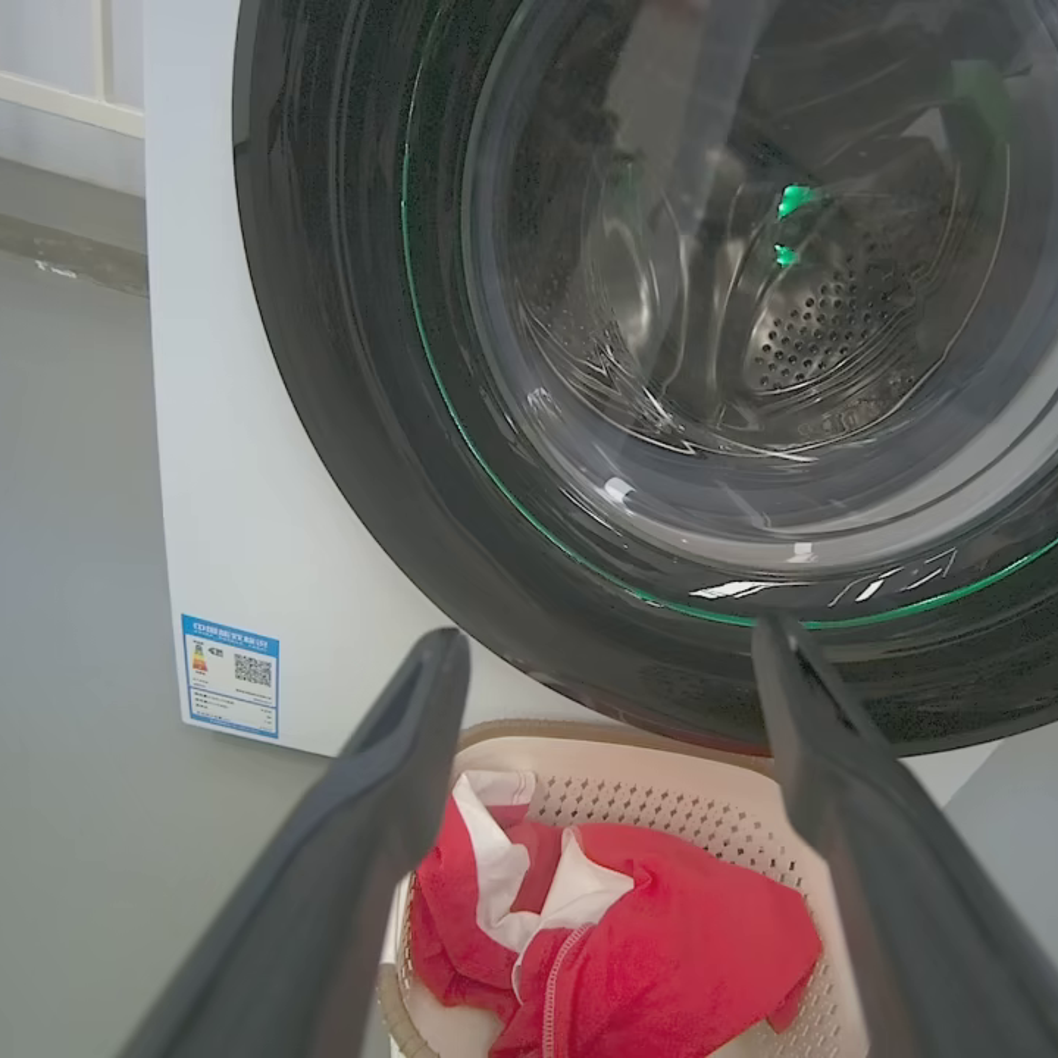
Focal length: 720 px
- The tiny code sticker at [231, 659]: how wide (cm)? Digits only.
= 6.6
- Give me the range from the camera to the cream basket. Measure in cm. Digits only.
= 48.2
